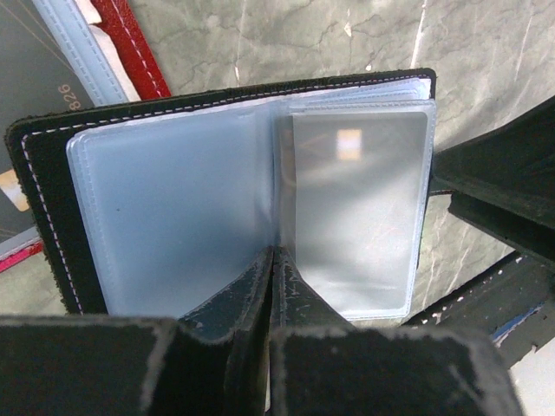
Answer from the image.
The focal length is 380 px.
In a left-to-right mirrored copy of this picture, which half holds the part of the holder at (35, 199): right or left?
Options: right | left
Answer: right
Which way should the gripper drift, right or left, to steer clear of the holder at (35, 199)?
Options: left | right
Answer: right
